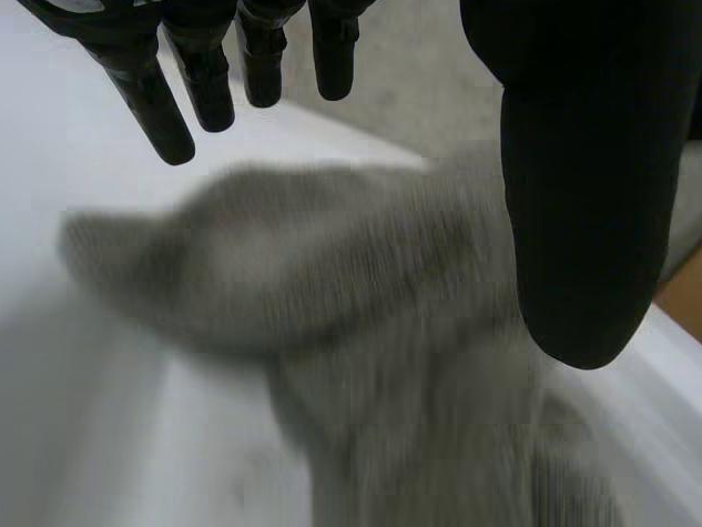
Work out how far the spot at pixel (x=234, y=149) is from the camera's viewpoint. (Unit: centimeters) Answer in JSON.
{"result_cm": 45.4}
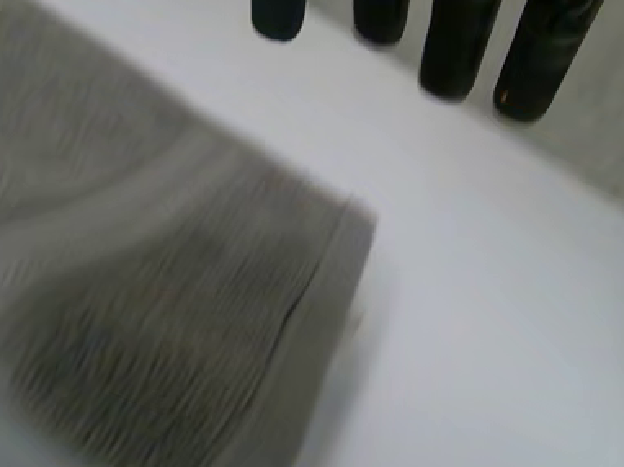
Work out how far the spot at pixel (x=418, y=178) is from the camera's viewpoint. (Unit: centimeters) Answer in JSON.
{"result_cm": 45.6}
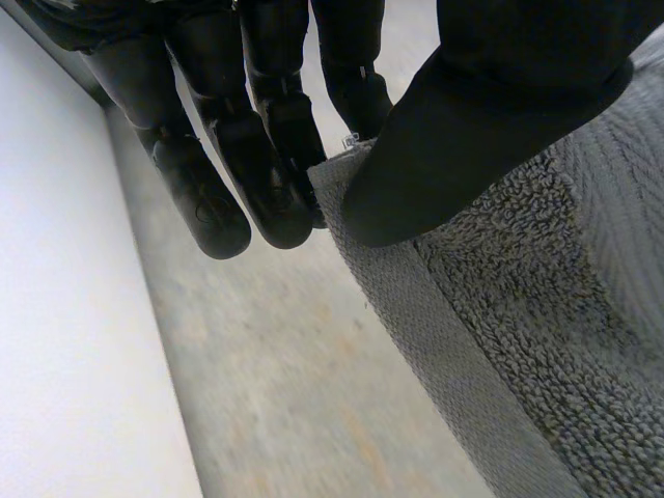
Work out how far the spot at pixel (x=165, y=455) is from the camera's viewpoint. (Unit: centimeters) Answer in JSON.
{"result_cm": 46.8}
